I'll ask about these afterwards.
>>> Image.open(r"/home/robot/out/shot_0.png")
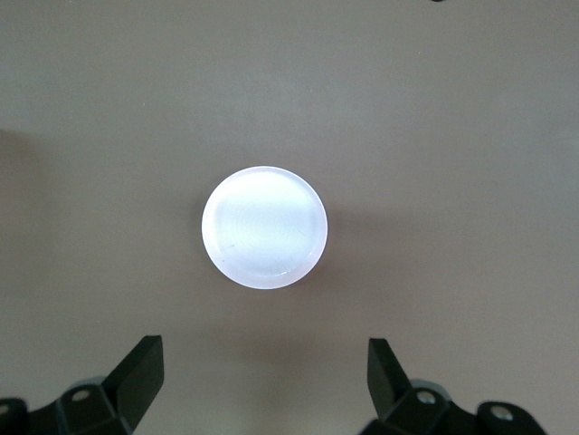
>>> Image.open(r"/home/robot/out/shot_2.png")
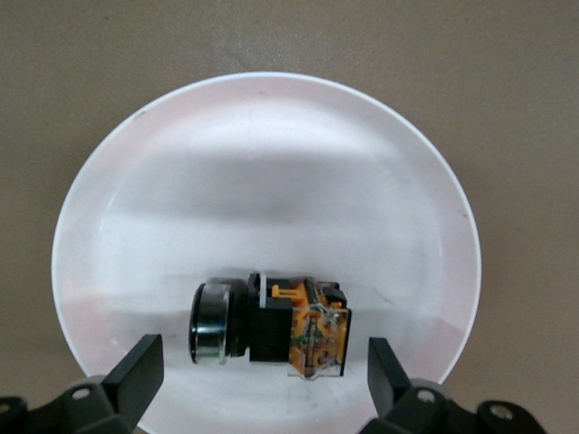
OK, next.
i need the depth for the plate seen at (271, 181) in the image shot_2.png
About 15.7 cm
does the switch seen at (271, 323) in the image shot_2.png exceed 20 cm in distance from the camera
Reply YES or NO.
NO
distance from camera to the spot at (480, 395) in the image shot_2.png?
About 19.0 cm
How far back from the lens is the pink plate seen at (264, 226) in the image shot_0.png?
About 53.1 cm
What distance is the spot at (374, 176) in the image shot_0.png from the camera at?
About 52.0 cm
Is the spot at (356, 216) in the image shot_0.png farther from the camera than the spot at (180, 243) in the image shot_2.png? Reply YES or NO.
YES
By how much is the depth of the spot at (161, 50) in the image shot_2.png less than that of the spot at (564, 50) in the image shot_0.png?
34.5 cm
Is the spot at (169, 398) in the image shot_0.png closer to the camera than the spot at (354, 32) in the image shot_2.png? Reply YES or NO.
NO
